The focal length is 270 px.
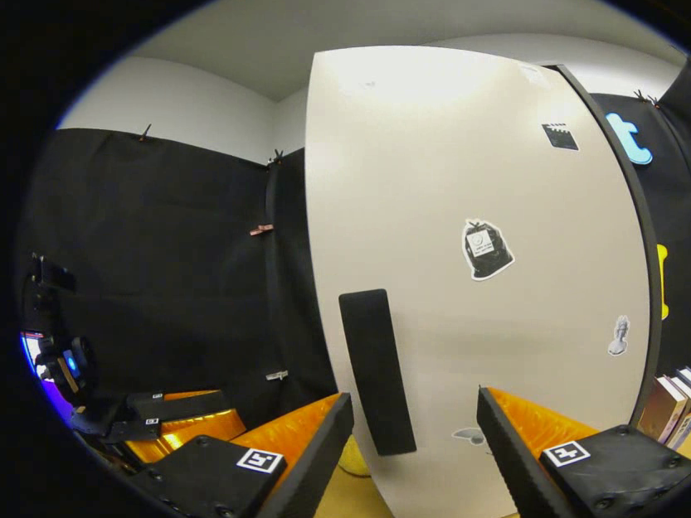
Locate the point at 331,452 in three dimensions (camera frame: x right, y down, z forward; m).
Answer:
(-0.013, 0.099, 0.093)

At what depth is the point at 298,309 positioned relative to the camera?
1048mm

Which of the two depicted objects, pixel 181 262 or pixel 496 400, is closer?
pixel 496 400

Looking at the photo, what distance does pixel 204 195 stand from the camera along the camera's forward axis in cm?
101.9

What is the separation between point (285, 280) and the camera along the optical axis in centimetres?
110.1

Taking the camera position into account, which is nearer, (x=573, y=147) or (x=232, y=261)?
(x=573, y=147)

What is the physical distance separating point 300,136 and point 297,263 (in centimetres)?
77.0

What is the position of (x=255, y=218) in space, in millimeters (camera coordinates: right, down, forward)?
(-424, -212, 1178)

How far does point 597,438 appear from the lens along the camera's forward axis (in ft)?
0.128

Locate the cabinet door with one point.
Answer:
(471,244)

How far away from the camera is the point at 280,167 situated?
49.39 inches

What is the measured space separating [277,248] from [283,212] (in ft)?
0.601

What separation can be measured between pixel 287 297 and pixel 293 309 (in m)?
0.064

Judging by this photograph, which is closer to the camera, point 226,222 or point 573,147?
point 573,147

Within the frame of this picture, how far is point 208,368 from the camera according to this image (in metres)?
0.834

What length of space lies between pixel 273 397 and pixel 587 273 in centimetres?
115.0

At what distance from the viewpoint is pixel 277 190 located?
1.229 metres

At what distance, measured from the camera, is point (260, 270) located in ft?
3.688
